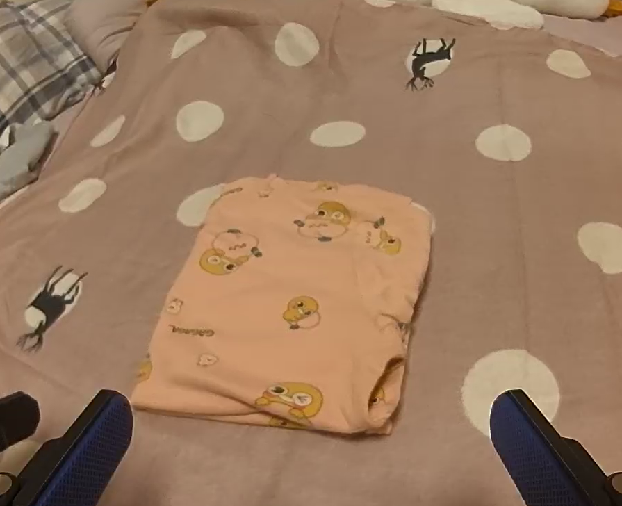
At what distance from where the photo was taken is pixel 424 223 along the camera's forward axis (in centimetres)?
32.9

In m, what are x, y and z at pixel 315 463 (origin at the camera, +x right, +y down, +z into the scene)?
(0.002, 0.121, 0.225)

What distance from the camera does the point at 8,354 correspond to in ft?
1.023

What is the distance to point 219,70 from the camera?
0.580 metres

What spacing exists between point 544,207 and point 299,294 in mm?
256

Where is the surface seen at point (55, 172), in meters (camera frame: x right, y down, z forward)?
(-0.379, -0.123, 0.548)

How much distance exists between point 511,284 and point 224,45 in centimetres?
52.6

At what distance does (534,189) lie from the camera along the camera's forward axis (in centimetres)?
39.0

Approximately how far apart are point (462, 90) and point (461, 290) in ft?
1.050

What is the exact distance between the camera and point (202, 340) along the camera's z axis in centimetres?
27.6

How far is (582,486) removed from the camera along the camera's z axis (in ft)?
0.201

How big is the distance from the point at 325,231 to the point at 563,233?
21.7 centimetres

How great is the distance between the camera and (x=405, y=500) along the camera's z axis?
0.658 feet

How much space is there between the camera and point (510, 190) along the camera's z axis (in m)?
0.394

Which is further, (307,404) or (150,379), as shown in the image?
(150,379)

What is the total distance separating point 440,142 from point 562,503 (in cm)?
45.6

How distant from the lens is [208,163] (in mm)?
500

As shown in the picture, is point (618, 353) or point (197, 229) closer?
point (618, 353)

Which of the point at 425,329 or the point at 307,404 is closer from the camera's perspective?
the point at 307,404

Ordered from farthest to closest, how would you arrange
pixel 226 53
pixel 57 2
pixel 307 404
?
pixel 57 2 → pixel 226 53 → pixel 307 404

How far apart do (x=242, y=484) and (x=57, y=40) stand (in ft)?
3.392

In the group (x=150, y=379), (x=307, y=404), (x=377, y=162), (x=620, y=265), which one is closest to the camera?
(x=307, y=404)

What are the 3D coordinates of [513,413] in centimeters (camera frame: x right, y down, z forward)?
(5.1, 4.0, 9.4)
